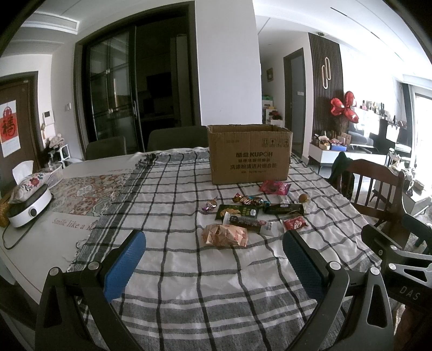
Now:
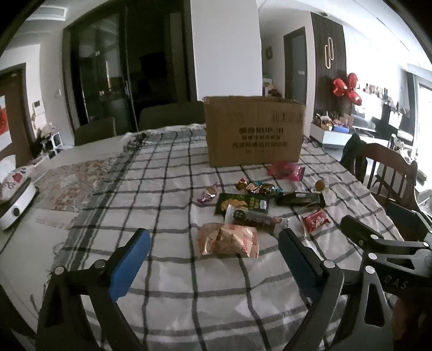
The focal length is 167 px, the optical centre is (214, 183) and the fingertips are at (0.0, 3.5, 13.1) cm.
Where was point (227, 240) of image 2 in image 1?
[223, 234]
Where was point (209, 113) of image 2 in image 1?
[211, 141]
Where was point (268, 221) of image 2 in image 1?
[256, 223]
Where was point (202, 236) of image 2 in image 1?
[205, 232]
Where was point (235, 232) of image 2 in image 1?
[229, 228]
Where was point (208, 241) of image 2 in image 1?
[210, 234]
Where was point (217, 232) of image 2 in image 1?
[216, 228]
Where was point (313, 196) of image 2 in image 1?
[294, 206]
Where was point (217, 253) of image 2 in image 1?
[217, 245]
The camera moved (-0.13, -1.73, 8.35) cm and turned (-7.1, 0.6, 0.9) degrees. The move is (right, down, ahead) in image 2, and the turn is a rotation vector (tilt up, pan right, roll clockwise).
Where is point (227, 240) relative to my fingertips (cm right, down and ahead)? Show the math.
Match in image 1: (223, 234)
Lens distortion: small
Corrected for the turn = (223, 234) rotated by (7.1, -0.6, -0.9) degrees = (222, 212)
Parallax in y = 212 - 240 = -28 px
Pixels from centre = 212 - 183 = 29 px
Depth = (focal length · move down - pixels from centre · move ahead) / parallax = (167 · (-1.73) - 29 · 8.35) / (-28) = (-288.91 - 242.15) / (-28) = -531.06 / (-28) = 19.0 cm
Right of the camera ≈ 1.6 cm
Down from the camera ≈ 6.8 cm
From the fingertips = (right, down, depth) - fingertips = (1.6, 6.8, 19.0) - (0.0, 3.5, 13.1) = (1.6, 3.3, 5.9) cm
Would the fingertips close on that exact spot? no
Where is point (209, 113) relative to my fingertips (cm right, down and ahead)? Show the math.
Match in image 1: (211, 141)
Lens distortion: small
Corrected for the turn = (211, 141) rotated by (7.1, -0.6, -0.9) degrees = (208, 118)
Parallax in y = 118 - 113 = 5 px, too small to triangulate
Depth by eye ≈ 31.1 cm
Right of the camera ≈ -1.0 cm
Down from the camera ≈ -13.9 cm
From the fingertips = (right, down, depth) - fingertips = (-1.0, -13.9, 31.1) - (0.0, 3.5, 13.1) = (-1.0, -17.4, 18.0) cm
Would the fingertips close on that exact spot? no
